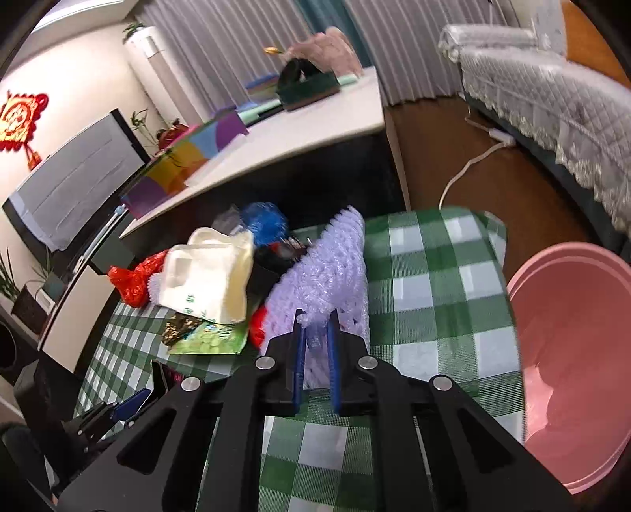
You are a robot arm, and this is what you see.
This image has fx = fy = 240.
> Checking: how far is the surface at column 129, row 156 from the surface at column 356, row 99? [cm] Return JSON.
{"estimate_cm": 164.9}
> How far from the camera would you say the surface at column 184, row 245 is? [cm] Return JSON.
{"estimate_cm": 23.6}
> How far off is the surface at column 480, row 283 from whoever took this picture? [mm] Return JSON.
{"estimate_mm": 153}
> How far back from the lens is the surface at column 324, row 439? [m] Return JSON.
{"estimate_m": 0.128}
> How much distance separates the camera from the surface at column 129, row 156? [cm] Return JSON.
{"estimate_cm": 117.4}
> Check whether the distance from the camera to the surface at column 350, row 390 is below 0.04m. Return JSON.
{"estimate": false}
